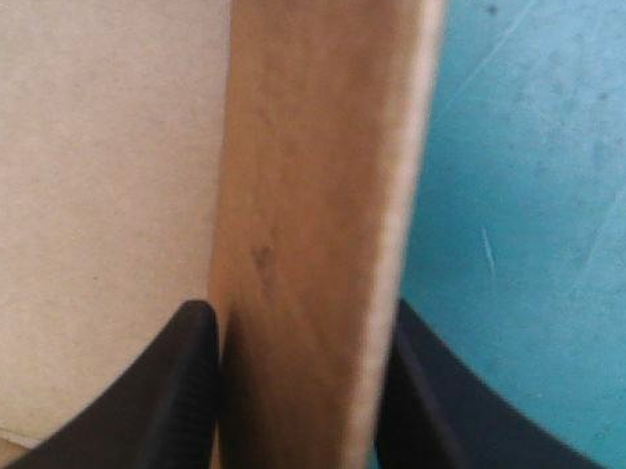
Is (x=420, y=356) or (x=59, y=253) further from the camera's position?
(x=59, y=253)

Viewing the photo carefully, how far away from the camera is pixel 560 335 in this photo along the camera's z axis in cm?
16.5

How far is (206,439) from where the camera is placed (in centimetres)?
11.2

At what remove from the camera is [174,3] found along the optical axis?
0.15 meters

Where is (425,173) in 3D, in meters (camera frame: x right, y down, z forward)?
(0.027, -0.015, 0.158)

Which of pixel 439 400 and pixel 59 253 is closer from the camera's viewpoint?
pixel 439 400

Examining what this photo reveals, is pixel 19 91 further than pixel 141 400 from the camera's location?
Yes

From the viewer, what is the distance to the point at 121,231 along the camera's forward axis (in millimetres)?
173

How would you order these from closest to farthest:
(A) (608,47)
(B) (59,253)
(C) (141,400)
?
1. (C) (141,400)
2. (A) (608,47)
3. (B) (59,253)

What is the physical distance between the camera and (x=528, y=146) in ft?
0.50

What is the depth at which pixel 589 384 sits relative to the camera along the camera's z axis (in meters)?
0.17

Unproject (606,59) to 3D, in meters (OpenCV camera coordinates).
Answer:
(0.064, -0.039, 0.145)

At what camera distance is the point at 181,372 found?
0.09 m

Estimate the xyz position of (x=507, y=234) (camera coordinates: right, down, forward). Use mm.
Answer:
(46, 0, 159)

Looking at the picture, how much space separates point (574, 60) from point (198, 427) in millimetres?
110

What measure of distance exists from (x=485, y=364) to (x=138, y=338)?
9.1 centimetres

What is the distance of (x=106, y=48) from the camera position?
0.16 meters

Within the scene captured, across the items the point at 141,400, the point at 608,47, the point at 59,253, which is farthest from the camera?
the point at 59,253

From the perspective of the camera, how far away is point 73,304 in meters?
0.18

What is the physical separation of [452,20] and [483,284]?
0.06m

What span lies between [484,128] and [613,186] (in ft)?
0.10

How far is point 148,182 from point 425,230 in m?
0.07

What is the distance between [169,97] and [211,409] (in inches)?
3.15
